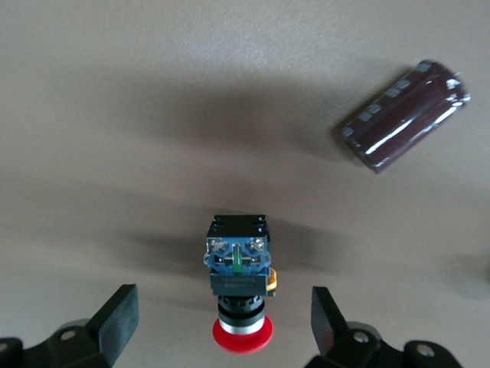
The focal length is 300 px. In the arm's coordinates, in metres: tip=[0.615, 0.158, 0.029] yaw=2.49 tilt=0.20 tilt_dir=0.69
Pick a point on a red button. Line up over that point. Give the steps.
Red button: at (238, 296)
Going straight down, the gripper lands at: (228, 287)
Offset right in the image ≈ 0.006 m
Offset up in the image ≈ -0.009 m
Image right, in the arm's axes = (cos(yaw), sin(yaw)) = (cos(2.49), sin(2.49)) = (-0.795, 0.606)
Image up, in the arm's axes = (-sin(yaw), cos(yaw)) = (-0.606, -0.795)
Move = offset right · image right + offset up · image up = 0.006 · (-0.795, 0.606) + (-0.009) · (-0.606, -0.795) = (0.001, 0.011) m
Target = tip + move = (0.615, 0.158) + (0.001, 0.011) = (0.616, 0.169) m
Distance to move = √(0.001² + 0.011²) = 0.011 m
Already lined up (within 0.02 m)? 0.011 < 0.02, so yes
